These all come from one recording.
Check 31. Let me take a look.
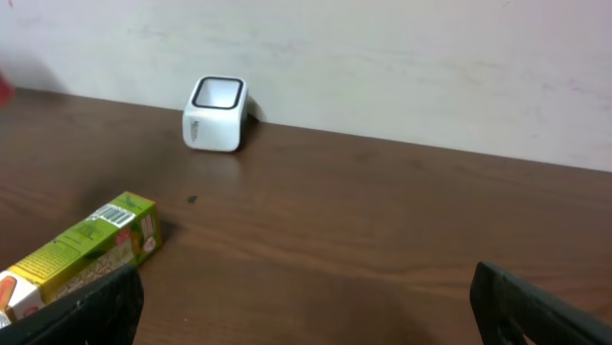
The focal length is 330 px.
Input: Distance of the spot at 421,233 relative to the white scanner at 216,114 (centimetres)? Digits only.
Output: 32.5
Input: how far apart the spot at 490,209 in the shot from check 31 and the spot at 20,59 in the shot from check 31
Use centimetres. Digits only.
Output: 90.3
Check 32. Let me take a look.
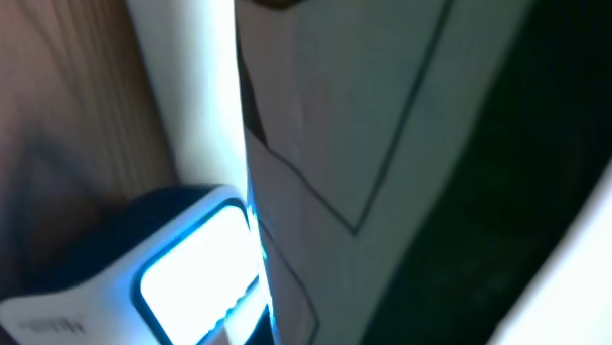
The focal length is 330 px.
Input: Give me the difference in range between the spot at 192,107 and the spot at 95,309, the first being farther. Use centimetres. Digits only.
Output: 11.7
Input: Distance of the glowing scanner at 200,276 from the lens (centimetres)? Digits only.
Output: 19.2
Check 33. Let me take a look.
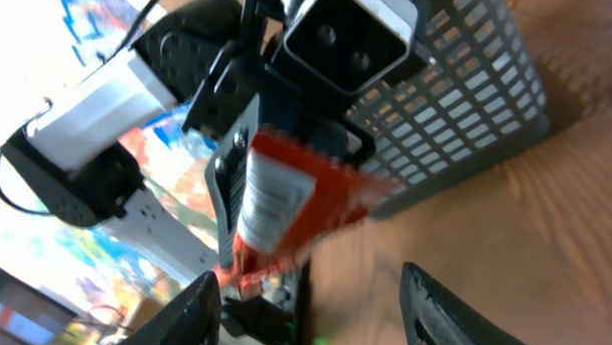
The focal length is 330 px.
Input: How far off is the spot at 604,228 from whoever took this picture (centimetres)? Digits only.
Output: 32.7
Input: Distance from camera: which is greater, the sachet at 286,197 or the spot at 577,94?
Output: spot at 577,94
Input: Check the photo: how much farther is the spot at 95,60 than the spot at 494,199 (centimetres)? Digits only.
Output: 46.3
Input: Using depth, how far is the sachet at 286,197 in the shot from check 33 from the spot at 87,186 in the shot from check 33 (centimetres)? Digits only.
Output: 36.5
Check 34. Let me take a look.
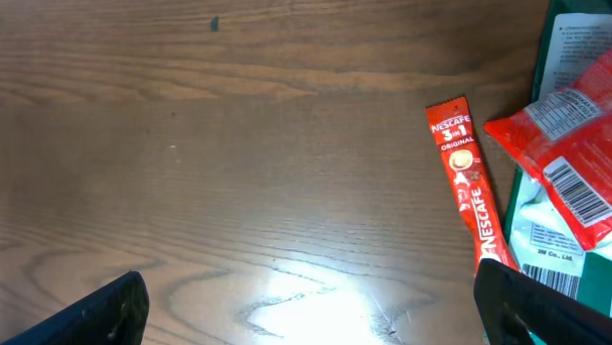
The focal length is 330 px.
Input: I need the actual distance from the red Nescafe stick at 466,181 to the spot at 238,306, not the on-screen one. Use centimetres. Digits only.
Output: 24.7
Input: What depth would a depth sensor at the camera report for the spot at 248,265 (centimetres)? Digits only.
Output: 33.0
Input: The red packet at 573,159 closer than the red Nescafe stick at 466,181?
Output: yes
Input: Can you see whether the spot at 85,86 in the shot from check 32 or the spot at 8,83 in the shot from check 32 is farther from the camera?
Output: spot at 85,86 in the shot from check 32
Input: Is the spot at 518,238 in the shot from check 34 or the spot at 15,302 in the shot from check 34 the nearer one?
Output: spot at 518,238 in the shot from check 34
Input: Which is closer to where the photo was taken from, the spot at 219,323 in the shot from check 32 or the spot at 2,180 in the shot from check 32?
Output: spot at 2,180 in the shot from check 32
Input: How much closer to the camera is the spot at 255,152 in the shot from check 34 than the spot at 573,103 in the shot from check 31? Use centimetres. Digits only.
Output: 18.7
